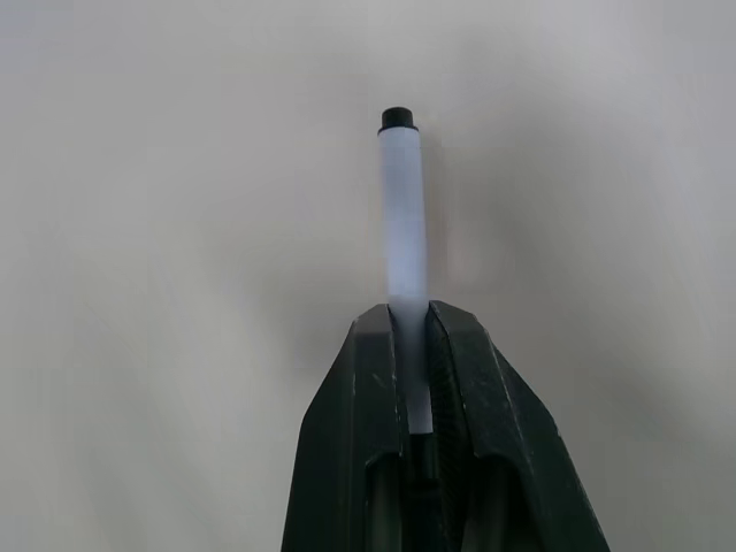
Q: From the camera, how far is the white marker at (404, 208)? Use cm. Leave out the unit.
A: 9.5
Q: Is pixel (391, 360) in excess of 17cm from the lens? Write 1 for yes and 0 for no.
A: 0
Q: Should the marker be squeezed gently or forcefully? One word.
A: Gently
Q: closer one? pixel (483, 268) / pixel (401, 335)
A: pixel (401, 335)
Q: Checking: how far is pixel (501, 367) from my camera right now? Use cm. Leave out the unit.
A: 7.0
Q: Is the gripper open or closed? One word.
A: Closed
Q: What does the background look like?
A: It is a plain, pale grey surface with soft shadows.
